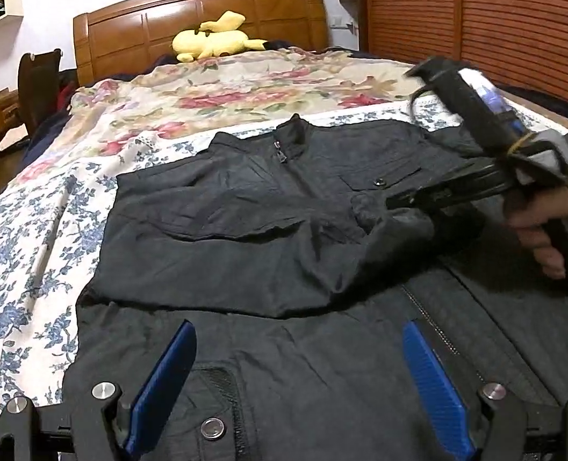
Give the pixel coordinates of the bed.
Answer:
(11, 255)

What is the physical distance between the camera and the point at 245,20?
155.6 cm

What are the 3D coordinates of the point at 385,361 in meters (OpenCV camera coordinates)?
(0.059, 0.077, 0.179)

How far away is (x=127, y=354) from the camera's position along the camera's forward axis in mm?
203

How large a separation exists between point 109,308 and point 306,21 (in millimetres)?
1925

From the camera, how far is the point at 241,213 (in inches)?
13.33

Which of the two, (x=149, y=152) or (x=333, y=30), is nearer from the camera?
(x=149, y=152)

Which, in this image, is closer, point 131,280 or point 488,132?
point 488,132

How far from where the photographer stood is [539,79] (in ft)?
2.17

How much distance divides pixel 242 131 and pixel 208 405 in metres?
0.54

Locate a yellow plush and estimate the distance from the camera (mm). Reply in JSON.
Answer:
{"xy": [215, 38], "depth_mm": 1397}

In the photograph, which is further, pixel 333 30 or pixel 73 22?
pixel 333 30

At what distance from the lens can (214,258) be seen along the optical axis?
0.939 feet

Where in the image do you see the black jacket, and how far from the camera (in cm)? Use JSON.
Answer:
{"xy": [252, 213], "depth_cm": 34.0}

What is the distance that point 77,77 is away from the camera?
4.560 feet

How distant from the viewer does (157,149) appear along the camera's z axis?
1.901 feet

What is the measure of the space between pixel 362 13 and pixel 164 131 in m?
1.33

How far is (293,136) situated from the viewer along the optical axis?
50.1 cm

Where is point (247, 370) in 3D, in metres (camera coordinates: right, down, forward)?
(-0.023, 0.084, 0.188)

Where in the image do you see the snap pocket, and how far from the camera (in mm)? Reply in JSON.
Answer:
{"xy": [379, 182], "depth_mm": 395}

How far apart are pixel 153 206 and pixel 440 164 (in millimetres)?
368
